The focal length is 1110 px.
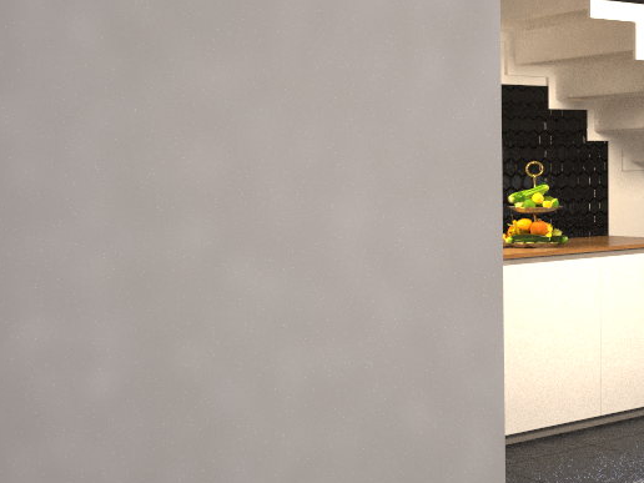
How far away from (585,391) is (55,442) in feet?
17.0

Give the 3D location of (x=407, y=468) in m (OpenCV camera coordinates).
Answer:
(0.03, 0.08, 0.38)

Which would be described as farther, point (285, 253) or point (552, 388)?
point (552, 388)

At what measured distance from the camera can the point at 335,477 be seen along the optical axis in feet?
1.19

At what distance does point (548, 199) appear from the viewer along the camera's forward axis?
5416 millimetres

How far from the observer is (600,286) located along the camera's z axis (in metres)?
5.31

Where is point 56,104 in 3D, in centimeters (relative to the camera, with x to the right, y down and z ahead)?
(-7, -4, 31)

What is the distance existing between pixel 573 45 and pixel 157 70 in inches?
208

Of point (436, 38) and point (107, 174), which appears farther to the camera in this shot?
point (436, 38)

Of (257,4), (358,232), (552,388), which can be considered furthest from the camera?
(552,388)

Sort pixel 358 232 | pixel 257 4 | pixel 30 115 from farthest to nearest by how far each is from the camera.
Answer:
pixel 358 232 → pixel 257 4 → pixel 30 115

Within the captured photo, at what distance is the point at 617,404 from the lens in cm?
541

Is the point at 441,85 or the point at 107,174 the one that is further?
the point at 441,85

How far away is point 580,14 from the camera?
506cm

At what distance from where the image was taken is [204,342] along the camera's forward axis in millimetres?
337

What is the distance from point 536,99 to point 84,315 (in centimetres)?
569

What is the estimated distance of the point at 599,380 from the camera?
5330 millimetres

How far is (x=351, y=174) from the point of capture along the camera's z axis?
362mm

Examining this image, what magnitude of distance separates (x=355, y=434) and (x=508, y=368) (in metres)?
4.74

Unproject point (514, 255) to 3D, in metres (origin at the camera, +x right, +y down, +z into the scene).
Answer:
(0.88, 0.06, 5.00)

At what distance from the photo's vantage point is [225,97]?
1.11 ft

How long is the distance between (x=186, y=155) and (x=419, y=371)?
4.5 inches

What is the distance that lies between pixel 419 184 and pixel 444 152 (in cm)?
2
